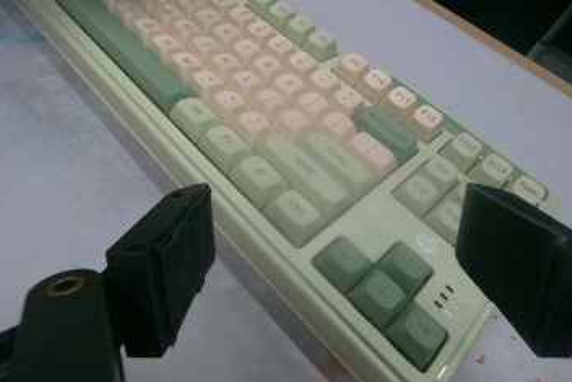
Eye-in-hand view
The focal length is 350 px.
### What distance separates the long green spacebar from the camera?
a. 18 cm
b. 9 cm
a

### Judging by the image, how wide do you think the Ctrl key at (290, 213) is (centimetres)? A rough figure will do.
2 cm.

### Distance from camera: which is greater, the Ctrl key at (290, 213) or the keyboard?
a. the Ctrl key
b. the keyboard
b

